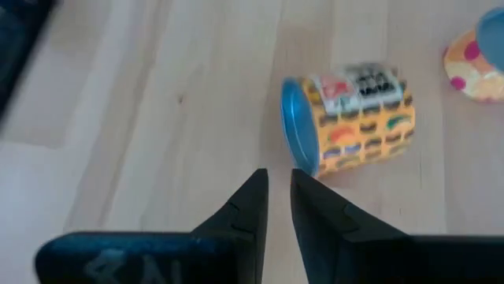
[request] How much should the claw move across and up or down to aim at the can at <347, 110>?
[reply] 0.041 m right, 0.023 m up
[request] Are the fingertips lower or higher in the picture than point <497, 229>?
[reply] higher
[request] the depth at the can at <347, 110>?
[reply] 0.135 m
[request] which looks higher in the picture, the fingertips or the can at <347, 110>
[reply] the can at <347, 110>
